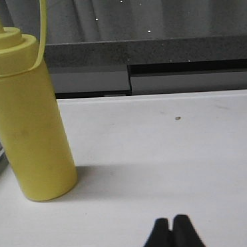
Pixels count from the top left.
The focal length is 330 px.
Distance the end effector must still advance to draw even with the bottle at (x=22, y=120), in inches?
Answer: 7.4
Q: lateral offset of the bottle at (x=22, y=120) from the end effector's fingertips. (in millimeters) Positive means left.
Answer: 138
